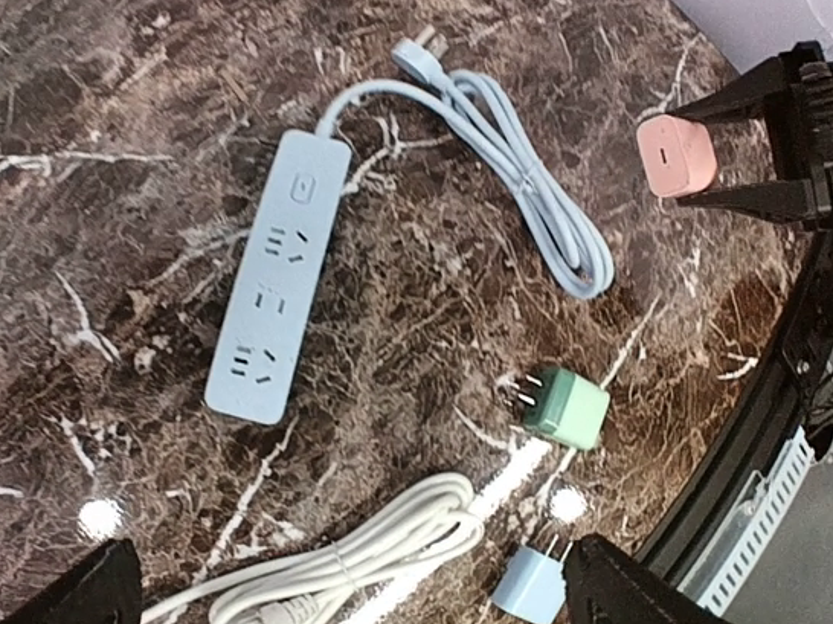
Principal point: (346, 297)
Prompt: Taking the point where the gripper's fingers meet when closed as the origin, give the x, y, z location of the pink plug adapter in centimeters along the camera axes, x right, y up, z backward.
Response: (17.2, 13.6, -14.1)

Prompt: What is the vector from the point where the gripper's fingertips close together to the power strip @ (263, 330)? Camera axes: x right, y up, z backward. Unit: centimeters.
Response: (-4.8, 3.6, -19.2)

